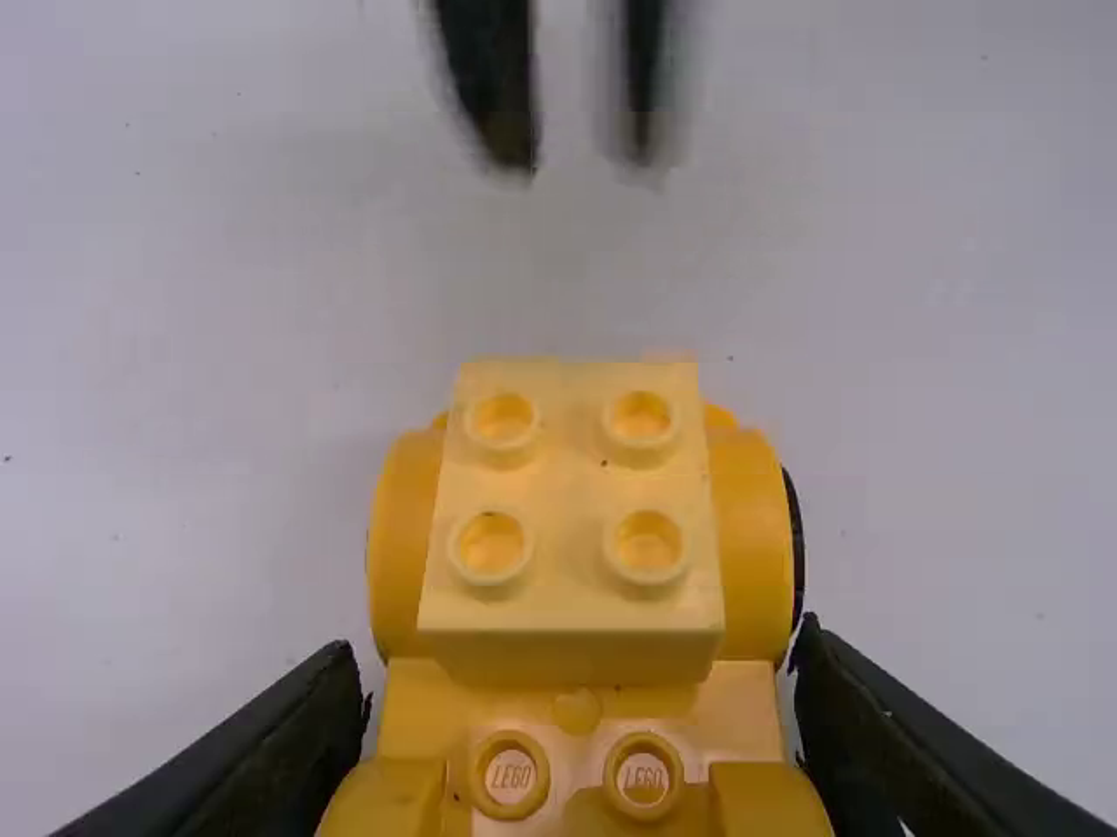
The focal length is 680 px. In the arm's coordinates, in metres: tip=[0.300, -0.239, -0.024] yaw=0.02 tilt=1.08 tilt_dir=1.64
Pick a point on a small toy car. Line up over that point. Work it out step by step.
Small toy car: at (411, 707)
Spot straight below the gripper: (577, 672)
Gap right in the image ≈ -0.019 m
Gap up in the image ≈ -0.008 m
Image right, in the arm's axes = (cos(yaw), sin(yaw)) = (cos(0.02), sin(0.02)) = (1.000, 0.020)
Image up, in the arm's axes = (-sin(yaw), cos(yaw)) = (-0.020, 1.000)
Move = gap right * image right + gap up * image up = -0.019 * (1.000, 0.020) + (-0.008) * (-0.020, 1.000) = (-0.019, -0.008) m
Goal = tip + move = (0.300, -0.239) + (-0.019, -0.008) = (0.281, -0.247) m
Distance to move = sqrt((-0.019)^2 + (-0.008)^2) = 0.021 m
Lined up before moving (within 0.02 m)? 0.021 >= 0.02, so no
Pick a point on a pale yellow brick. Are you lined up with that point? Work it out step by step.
Pale yellow brick: at (573, 471)
Spot straight below the gripper: (577, 672)
Gap right in the image ≈ 0.003 m
Gap up in the image ≈ 0.015 m
Image right, in the arm's axes = (cos(yaw), sin(yaw)) = (cos(0.02), sin(0.02)) = (1.000, 0.020)
Image up, in the arm's axes = (-sin(yaw), cos(yaw)) = (-0.020, 1.000)
Move = gap right * image right + gap up * image up = 0.003 * (1.000, 0.020) + 0.015 * (-0.020, 1.000) = (0.003, 0.015) m
Goal = tip + move = (0.300, -0.239) + (0.003, 0.015) = (0.303, -0.224) m
Distance to move = sqrt(0.003^2 + 0.015^2) = 0.015 m
Lined up (within 0.02 m)? 0.015 < 0.02, so yes
